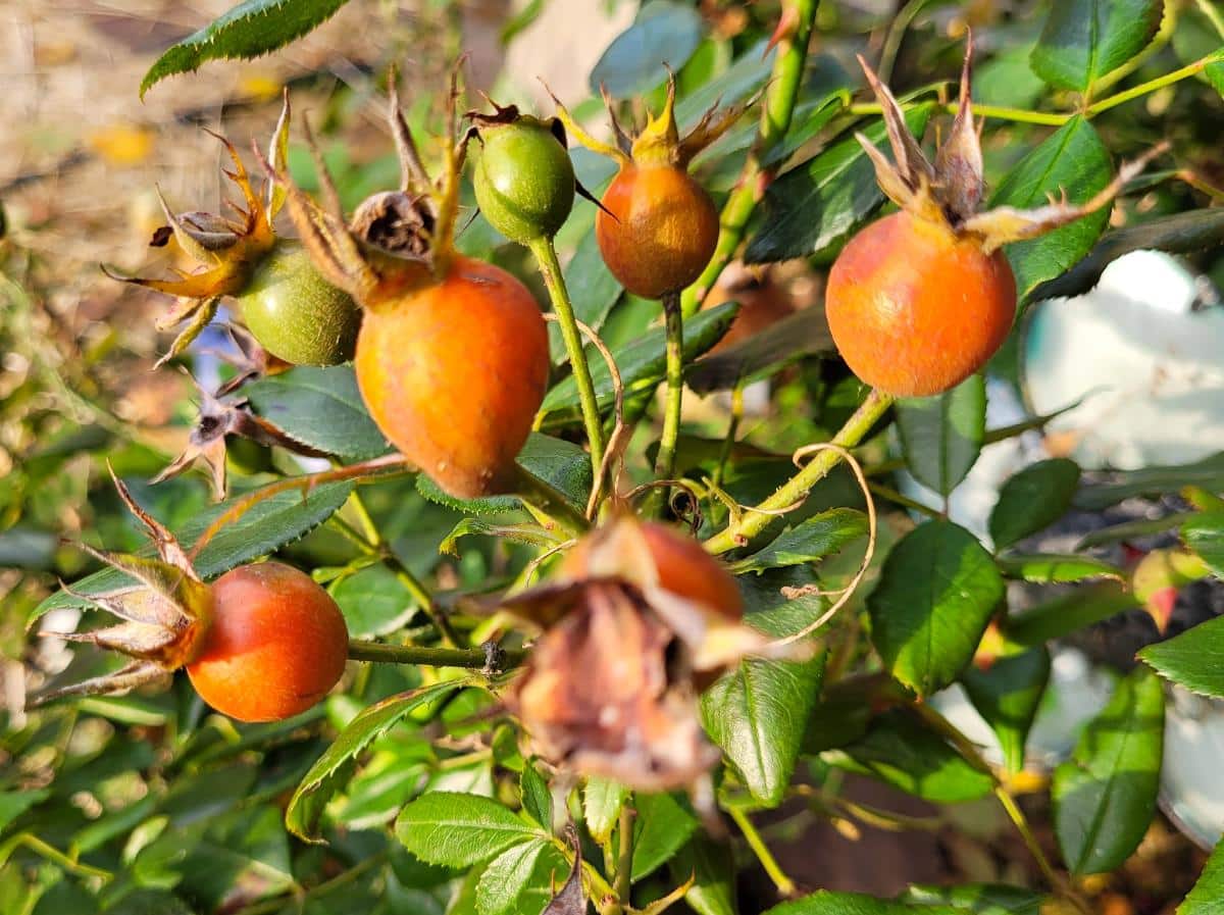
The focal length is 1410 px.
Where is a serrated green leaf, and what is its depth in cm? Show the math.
Position in the image: (231, 540)
Endpoints: (30, 618), (350, 491)
Apparent size = √((350 - 30)² + (618 - 491)²) = 344 px
Real size ≈ 4.5 cm
Distance = focal length × real size / apparent size = 1410 × 4.5 / 344 = 18.4 cm
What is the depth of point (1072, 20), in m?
0.204
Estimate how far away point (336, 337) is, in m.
0.162
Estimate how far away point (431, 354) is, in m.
0.126
